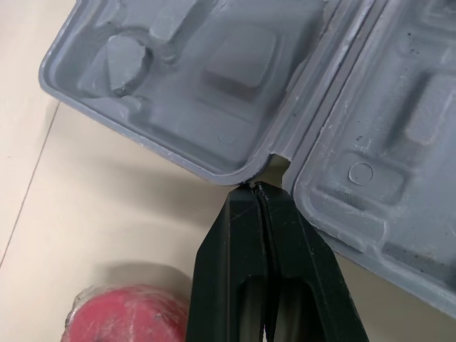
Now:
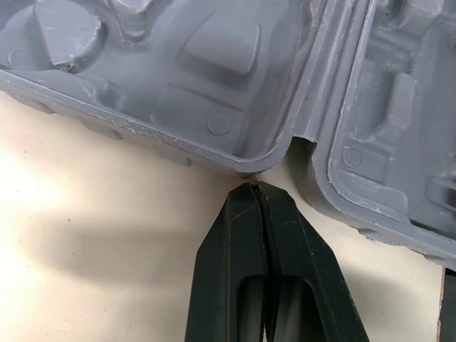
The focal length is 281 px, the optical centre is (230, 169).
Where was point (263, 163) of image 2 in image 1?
moved
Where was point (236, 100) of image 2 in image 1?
moved
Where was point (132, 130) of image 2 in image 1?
moved
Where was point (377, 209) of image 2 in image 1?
moved
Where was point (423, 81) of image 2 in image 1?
out of view
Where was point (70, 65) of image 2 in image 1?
moved
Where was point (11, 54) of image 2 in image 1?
moved
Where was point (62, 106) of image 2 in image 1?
moved
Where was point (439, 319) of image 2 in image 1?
out of view
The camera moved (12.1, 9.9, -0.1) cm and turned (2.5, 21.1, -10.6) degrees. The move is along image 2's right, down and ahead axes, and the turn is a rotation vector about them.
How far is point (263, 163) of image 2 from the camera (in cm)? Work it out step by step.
In image 1: it moved, so can't triangulate
Depth by eye ≈ 8.6 cm
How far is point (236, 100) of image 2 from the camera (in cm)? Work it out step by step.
In image 1: it moved, so can't triangulate
Depth by eye ≈ 10.3 cm
